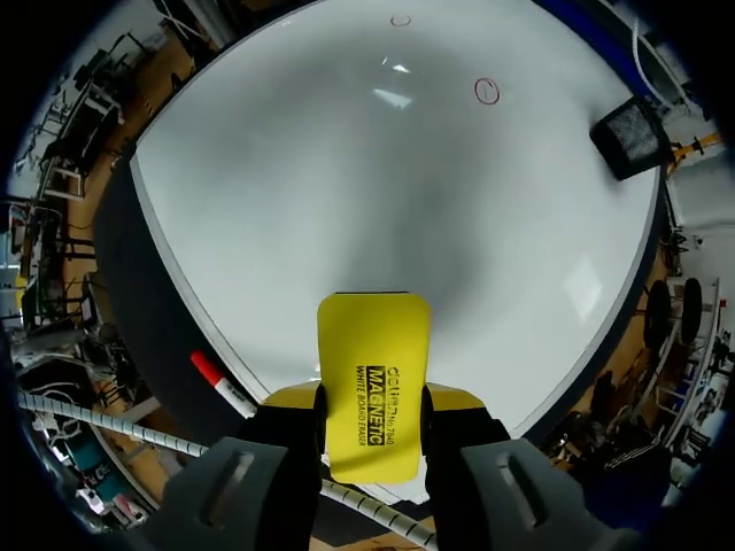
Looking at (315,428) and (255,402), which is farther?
(255,402)

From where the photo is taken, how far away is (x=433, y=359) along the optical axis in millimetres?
171

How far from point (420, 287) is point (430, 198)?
0.067 metres

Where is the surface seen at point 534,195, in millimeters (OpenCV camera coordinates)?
(139, -74, 167)

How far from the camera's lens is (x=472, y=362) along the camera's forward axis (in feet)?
0.558

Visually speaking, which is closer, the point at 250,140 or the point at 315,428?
the point at 315,428

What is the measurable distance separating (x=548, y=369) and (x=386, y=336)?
0.180 m

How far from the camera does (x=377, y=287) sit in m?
0.171

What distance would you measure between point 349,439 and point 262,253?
14.3 centimetres

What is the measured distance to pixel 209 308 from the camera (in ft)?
0.571

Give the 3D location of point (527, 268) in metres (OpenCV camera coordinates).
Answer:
(0.125, -0.011, 0.168)

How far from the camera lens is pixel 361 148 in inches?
6.68

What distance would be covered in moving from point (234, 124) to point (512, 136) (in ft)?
0.869

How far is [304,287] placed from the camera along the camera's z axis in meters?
0.172

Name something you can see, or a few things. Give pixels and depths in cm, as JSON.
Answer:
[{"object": "eraser", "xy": [372, 367], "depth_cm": 9.7}]

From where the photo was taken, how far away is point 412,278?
0.170m

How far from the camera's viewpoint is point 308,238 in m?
0.171
